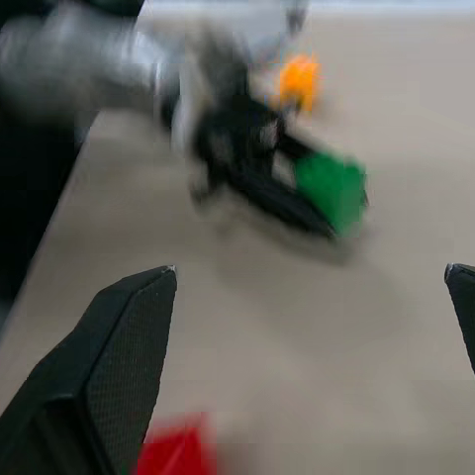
Query: Which of the orange-yellow cube @ (298, 81) and the red cube @ (175, 451) is at the greater distance from the camera?
Result: orange-yellow cube
Query: I'd like to know the width of the green cube @ (331, 191). In centimeters, please.
Result: 3.5
Query: What's the depth to the green cube @ (331, 191)? In centimeters, please.
Result: 22.2
Query: How long is the green cube @ (331, 191) physically? In centimeters, please.
Result: 5.0
